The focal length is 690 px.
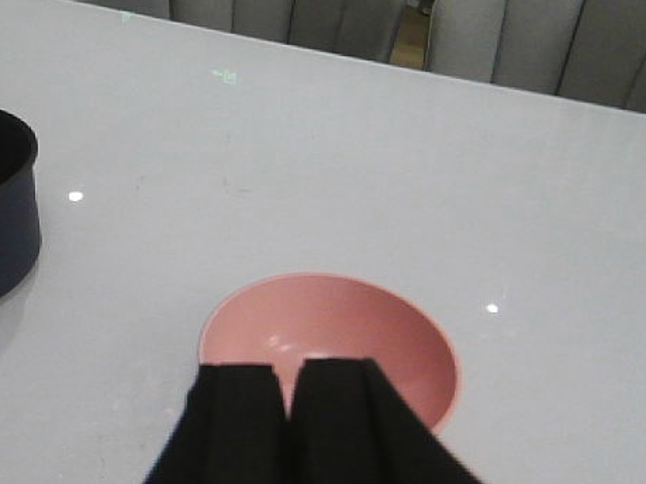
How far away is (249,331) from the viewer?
396 mm

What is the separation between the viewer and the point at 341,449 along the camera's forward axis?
94 millimetres

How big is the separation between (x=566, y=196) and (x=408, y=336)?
323mm

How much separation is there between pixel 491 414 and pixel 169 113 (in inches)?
17.95

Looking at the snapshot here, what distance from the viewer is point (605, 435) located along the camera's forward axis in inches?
16.26

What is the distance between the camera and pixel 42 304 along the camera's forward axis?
442 mm

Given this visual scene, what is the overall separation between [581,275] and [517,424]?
0.590ft

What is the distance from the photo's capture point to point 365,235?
1.829ft

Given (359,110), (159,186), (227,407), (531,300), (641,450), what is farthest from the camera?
(359,110)

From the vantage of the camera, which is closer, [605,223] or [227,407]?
[227,407]

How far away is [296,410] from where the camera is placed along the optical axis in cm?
10.4

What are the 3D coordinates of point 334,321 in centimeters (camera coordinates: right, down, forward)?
(0.7, 4.7, 41.4)

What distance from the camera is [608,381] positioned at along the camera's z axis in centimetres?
45.1

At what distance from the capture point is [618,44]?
3.951ft

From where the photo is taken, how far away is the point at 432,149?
27.64 inches

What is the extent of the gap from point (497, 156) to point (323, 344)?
368mm

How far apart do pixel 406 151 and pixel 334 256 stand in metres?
0.21

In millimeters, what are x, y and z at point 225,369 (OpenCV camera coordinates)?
(-15, 20, 110)

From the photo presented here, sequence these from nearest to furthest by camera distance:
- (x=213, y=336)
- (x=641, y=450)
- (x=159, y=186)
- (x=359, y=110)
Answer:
(x=213, y=336) → (x=641, y=450) → (x=159, y=186) → (x=359, y=110)

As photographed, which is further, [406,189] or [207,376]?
[406,189]

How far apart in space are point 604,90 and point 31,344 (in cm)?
109.8

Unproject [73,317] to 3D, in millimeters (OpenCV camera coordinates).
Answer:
(-159, 48, 436)

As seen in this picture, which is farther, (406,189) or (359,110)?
(359,110)
